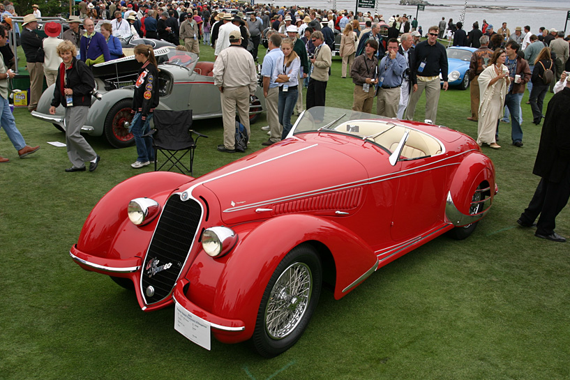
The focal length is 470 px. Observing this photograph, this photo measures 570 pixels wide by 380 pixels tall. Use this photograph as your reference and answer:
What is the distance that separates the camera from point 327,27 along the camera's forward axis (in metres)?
17.8

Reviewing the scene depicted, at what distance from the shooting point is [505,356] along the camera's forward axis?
3617 mm

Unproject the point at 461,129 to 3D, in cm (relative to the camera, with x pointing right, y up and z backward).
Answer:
(396, 137, -1078)

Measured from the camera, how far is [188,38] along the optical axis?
1682cm

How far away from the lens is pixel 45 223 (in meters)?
5.27

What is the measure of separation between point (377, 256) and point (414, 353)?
933 mm

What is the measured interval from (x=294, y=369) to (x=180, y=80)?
21.5 feet

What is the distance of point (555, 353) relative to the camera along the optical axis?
3.69m

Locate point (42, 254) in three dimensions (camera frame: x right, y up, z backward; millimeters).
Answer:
(-2432, -650, -4618)

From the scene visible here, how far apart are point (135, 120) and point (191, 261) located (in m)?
4.18

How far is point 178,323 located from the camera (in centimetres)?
312

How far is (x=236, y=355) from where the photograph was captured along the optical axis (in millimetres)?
3433

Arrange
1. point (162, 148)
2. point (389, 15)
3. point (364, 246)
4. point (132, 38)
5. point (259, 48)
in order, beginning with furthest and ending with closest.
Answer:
point (389, 15)
point (259, 48)
point (132, 38)
point (162, 148)
point (364, 246)

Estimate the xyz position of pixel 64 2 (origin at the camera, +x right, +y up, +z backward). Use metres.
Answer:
(-10.86, 9.25, -22.56)

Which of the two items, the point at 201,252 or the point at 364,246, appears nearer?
the point at 201,252

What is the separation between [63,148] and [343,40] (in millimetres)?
10670

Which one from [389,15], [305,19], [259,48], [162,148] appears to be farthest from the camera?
[389,15]

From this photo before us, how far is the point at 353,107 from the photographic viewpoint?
9204mm

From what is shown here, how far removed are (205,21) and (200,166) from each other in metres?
19.8

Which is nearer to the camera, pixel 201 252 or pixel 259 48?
pixel 201 252

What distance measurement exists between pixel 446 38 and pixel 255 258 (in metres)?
34.9

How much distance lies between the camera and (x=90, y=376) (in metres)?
3.08
